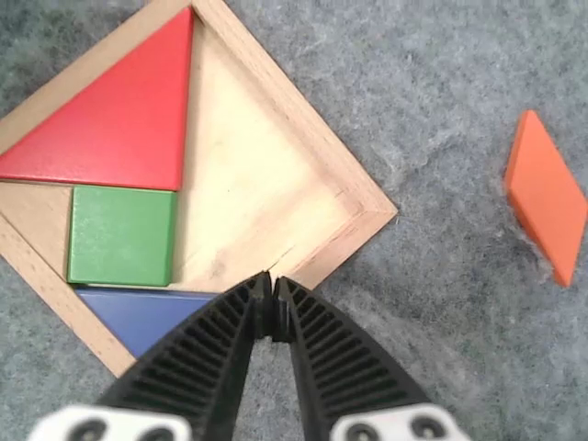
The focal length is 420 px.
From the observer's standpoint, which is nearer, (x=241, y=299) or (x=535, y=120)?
(x=241, y=299)

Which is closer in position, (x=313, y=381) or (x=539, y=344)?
(x=313, y=381)

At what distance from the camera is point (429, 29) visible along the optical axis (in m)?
0.177

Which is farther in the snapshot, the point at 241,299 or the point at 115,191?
the point at 115,191

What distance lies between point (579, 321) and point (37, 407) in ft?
0.746

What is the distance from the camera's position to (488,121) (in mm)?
179

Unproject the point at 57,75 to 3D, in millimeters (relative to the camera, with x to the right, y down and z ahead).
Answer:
(-90, -54, 161)

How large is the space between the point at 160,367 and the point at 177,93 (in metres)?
0.108

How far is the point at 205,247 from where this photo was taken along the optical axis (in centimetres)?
16.7

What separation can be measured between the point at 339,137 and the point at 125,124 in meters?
0.084

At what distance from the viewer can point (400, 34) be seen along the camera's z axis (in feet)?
0.577

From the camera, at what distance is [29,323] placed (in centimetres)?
16.2

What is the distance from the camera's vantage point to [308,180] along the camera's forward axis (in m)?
0.170

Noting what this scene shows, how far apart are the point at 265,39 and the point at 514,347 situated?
0.167m

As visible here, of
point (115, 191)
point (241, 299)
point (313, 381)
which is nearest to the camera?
point (313, 381)

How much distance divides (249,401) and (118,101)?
129mm

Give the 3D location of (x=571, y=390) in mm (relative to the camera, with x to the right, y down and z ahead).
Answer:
(123, 76, 182)

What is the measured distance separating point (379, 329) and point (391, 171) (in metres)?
0.066

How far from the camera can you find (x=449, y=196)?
6.98 inches

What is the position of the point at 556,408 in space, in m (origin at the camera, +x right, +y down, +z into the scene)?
(0.116, 0.084, 0.181)

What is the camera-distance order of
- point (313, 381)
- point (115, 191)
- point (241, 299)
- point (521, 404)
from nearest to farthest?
1. point (313, 381)
2. point (241, 299)
3. point (115, 191)
4. point (521, 404)

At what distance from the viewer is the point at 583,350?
18.2cm

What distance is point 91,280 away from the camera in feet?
0.508
